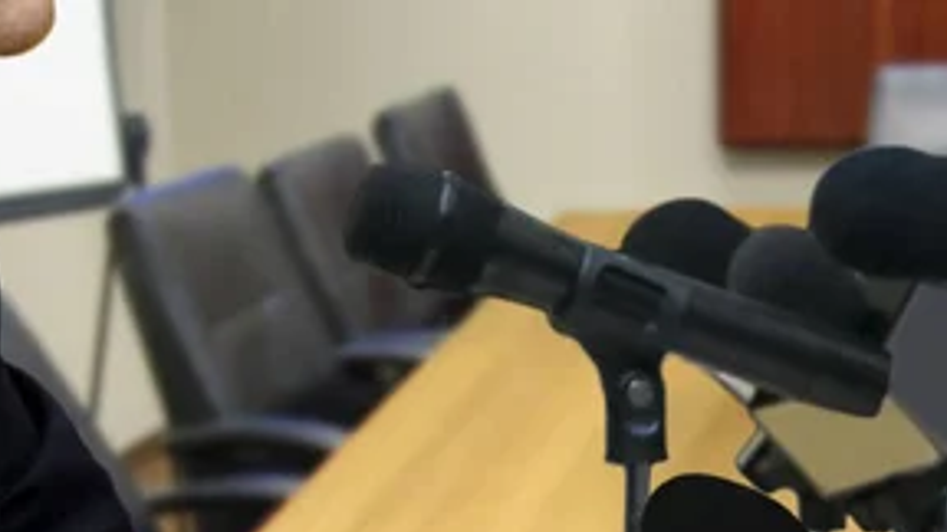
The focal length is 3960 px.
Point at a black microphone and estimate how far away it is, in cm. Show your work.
Position in the image: (596, 290)
Edges: (360, 205), (886, 389)
Size in pixels = √((886 − 360)² + (389 − 205)²) = 557 px
Physical size ≈ 20.2 cm
Distance from the camera = focal length × physical size ÷ size in pixels = 3960 × 20.2 ÷ 557 = 143.6 cm
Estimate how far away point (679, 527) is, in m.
1.342
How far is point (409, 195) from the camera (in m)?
1.409
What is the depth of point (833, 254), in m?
1.471
